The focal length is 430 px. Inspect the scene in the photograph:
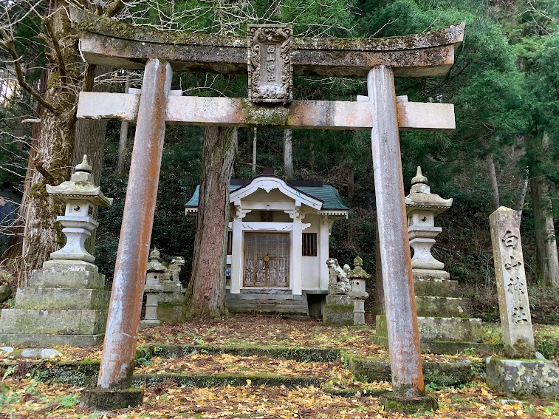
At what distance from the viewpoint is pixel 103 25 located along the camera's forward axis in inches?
173

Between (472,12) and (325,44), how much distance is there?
27.2ft

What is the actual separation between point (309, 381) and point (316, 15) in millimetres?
6694

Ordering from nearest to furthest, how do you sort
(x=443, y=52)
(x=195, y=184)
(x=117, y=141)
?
(x=443, y=52) → (x=195, y=184) → (x=117, y=141)

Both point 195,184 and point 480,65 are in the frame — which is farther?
point 195,184

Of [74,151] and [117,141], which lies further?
[117,141]

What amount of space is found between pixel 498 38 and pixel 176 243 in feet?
41.1

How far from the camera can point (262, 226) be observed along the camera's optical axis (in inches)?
546

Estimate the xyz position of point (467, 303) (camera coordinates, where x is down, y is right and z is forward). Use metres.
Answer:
(1.23, 2.45, 5.60)

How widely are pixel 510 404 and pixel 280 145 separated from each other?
789 inches

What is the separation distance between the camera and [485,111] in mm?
10764

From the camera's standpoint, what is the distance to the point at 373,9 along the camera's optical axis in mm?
11387

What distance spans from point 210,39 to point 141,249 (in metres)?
2.30

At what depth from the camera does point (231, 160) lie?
10.9 m

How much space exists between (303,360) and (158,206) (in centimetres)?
1360

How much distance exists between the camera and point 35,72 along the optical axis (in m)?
11.9

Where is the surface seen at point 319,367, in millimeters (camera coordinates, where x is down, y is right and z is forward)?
(2002, 505, 5437)

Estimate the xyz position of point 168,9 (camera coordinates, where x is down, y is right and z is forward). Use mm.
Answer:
(-3628, -2016, 7906)

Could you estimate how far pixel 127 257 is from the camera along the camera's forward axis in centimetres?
397

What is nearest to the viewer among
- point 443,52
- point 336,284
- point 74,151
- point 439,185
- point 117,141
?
point 443,52

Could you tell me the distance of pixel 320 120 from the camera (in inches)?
182

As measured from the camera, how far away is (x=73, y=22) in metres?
4.52

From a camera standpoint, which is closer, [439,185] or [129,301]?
[129,301]
